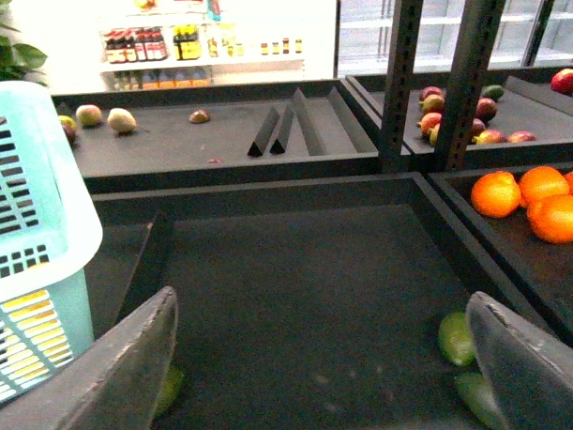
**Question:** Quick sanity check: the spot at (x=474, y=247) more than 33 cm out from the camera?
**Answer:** yep

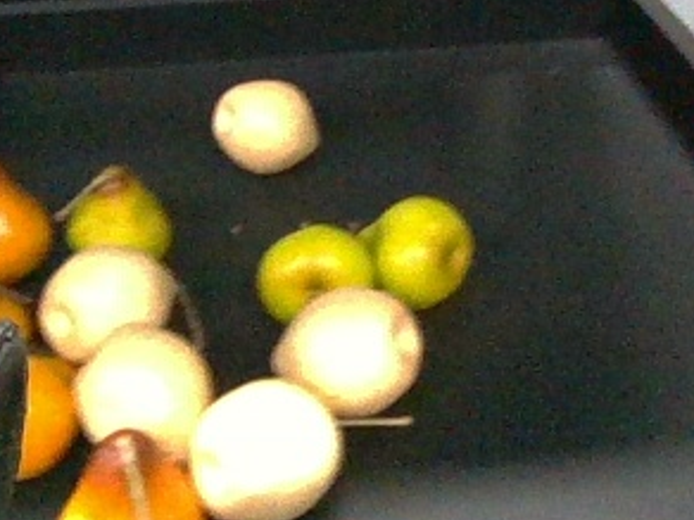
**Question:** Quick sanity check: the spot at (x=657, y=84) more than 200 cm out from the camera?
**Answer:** nope

